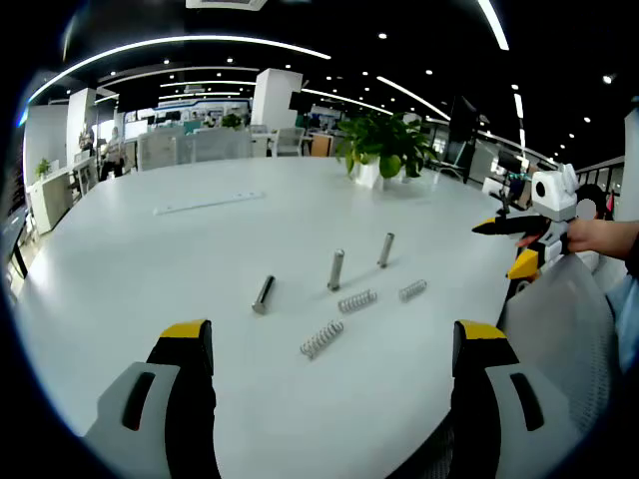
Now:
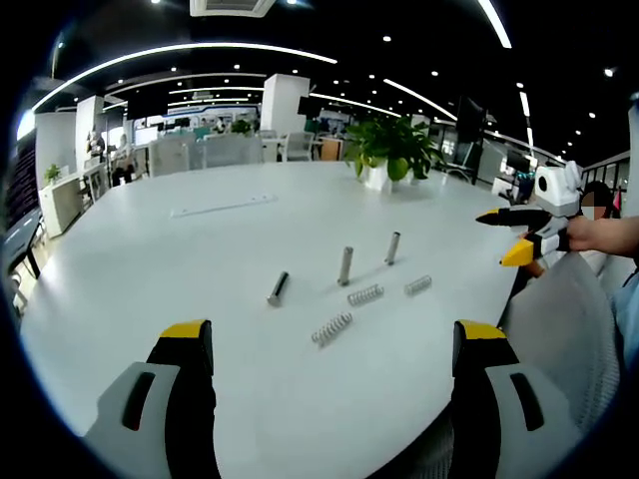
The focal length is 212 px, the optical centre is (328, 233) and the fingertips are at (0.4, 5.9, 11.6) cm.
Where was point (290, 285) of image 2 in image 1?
[276, 291]
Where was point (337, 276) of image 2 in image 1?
[327, 281]
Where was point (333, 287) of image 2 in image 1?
[323, 292]
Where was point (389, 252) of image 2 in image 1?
[382, 255]
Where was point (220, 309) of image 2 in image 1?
[209, 311]
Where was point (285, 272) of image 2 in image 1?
[270, 277]
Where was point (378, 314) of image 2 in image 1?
[371, 321]
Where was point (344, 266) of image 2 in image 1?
[335, 270]
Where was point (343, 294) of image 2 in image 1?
[334, 300]
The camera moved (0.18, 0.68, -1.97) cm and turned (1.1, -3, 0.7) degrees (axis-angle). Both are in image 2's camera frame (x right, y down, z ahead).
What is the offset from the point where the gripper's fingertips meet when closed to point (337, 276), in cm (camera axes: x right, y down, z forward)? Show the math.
Same point in image 1: (327, 281)
Lens distortion: small
With the camera's turn undone = (327, 281) rotated by (-1.1, 3, -0.7) degrees = (339, 285)
Parallax in y = 285 − 276 = 9 px, too small to triangulate
Estimated depth ≈ 31.0 cm
Right of the camera ≈ 1.5 cm
Down from the camera ≈ 6.5 cm
Offset = (right, down, depth) − fingertips = (1.5, 6.5, 31.0) − (0.4, 5.9, 11.6) = (1.1, 0.6, 19.4) cm
Would closing now pinch that exact spot? no
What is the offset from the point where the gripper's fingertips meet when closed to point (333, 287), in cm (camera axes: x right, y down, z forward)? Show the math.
Same point in image 1: (323, 292)
Lens distortion: small
With the camera's turn undone = (323, 292) rotated by (-1.1, 3, -0.7) degrees = (335, 296)
Parallax in y = 296 − 287 = 9 px, too small to triangulate
Estimated depth ≈ 28.8 cm
Right of the camera ≈ 0.8 cm
Down from the camera ≈ 7.6 cm
Offset = (right, down, depth) − fingertips = (0.8, 7.6, 28.8) − (0.4, 5.9, 11.6) = (0.4, 1.7, 17.2) cm
Would closing now pinch that exact spot? no
